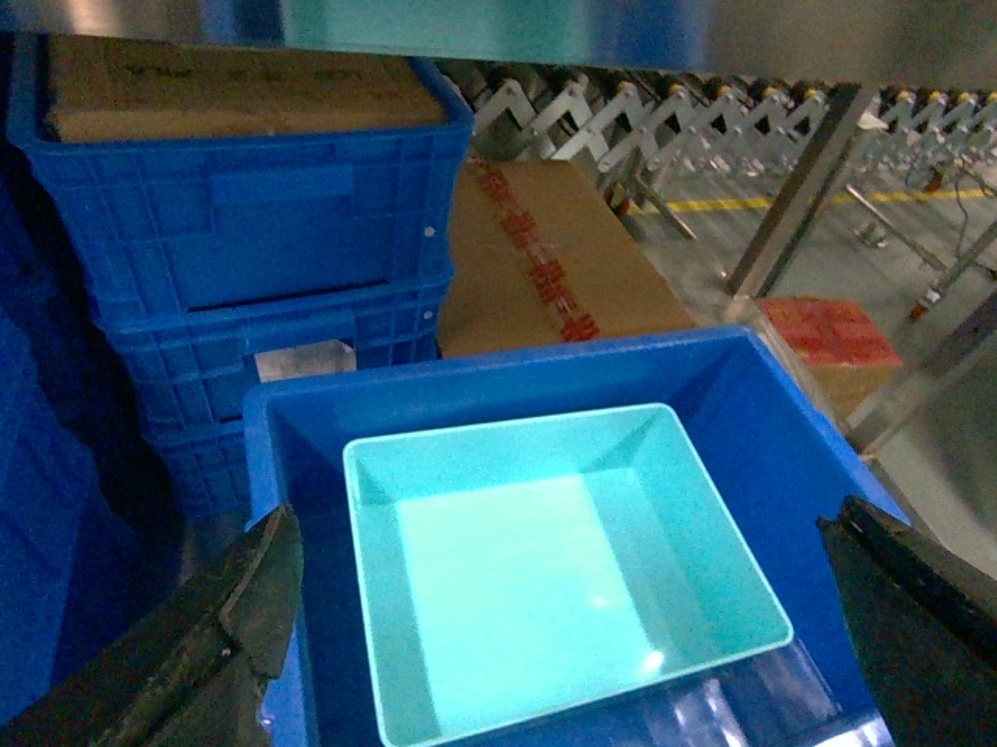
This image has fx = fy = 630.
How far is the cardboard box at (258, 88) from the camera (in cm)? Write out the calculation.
Real span ≈ 28.5 cm
Opposite edges: (49, 88), (424, 88)
Span in the image = 424 - 49 = 375 px
Depth = focal length · real span / span in the image = 630 · 28.5 / 375 = 47.9 cm
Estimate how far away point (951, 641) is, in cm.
7.7
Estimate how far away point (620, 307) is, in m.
0.890
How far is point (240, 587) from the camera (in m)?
0.079
